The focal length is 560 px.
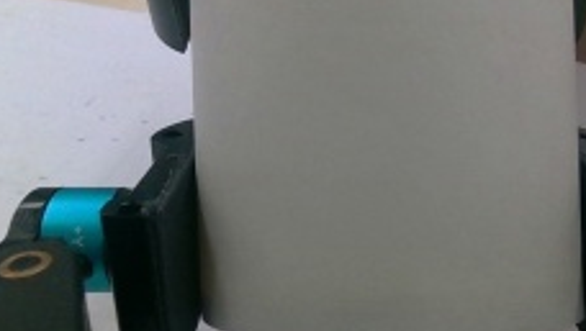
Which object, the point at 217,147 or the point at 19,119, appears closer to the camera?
the point at 217,147

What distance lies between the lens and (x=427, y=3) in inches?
2.55

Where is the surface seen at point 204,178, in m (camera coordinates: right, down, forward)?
(-0.013, 0.002, 0.081)

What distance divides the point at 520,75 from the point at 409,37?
0.015m

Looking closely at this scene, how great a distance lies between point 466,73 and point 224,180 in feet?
0.113

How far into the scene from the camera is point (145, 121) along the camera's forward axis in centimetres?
36.8

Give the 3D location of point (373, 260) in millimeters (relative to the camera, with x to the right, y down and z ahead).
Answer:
(10, 12, 68)

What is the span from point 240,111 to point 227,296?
26 mm

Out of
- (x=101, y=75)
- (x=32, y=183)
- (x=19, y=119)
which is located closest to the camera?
(x=32, y=183)

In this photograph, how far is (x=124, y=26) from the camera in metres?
0.500

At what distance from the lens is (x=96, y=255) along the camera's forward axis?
0.079 meters

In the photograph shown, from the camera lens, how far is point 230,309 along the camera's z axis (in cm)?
7.7

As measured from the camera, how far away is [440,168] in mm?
67

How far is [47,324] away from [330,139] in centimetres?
3.6

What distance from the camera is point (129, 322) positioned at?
0.074 meters

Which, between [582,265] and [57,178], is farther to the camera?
[57,178]

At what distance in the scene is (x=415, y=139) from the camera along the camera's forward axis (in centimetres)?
6.7

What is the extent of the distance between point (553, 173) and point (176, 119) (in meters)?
0.325

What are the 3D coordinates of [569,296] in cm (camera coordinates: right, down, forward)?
(3.7, 1.8, 7.4)

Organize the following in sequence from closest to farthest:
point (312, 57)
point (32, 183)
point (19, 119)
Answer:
point (312, 57) → point (32, 183) → point (19, 119)

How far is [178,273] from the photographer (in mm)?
77

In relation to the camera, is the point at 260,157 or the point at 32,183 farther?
the point at 32,183
